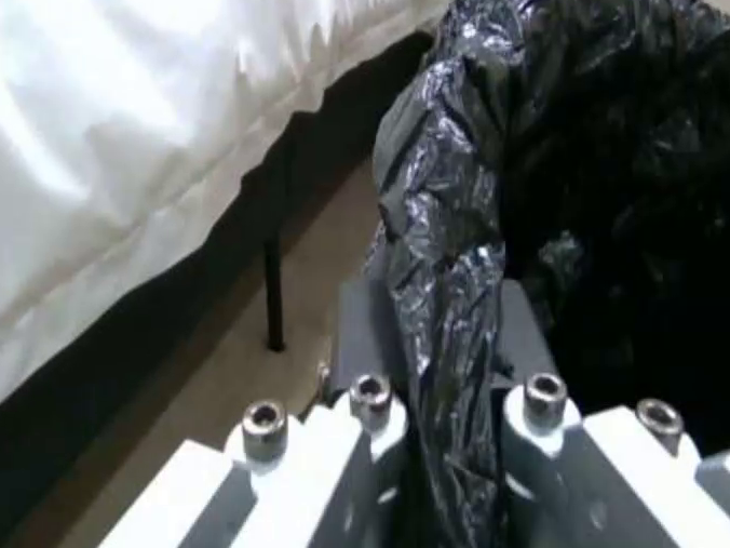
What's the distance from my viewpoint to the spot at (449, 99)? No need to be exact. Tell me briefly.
Somewhere near 12 cm.
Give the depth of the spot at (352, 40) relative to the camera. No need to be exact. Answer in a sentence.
It's 78 cm away.
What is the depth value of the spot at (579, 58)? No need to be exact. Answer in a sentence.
I'd estimate 14 cm.
